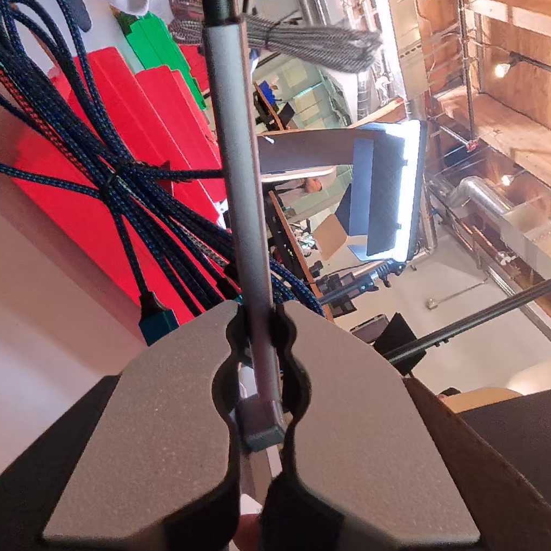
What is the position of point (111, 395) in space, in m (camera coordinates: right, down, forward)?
(-0.034, 0.025, 0.085)

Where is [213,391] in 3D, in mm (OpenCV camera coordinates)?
(-13, 25, 89)

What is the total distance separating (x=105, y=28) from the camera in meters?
1.041

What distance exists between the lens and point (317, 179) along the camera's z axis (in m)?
5.070

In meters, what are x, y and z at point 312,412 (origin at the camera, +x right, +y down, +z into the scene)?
(0.007, 0.028, 0.083)

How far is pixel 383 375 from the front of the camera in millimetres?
95

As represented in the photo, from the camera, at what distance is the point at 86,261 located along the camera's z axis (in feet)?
1.400

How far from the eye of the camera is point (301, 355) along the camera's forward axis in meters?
0.101

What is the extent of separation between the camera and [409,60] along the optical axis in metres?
4.987

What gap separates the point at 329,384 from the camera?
0.091 metres

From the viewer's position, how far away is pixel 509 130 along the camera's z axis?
15.387 ft

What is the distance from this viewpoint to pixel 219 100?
0.104 meters
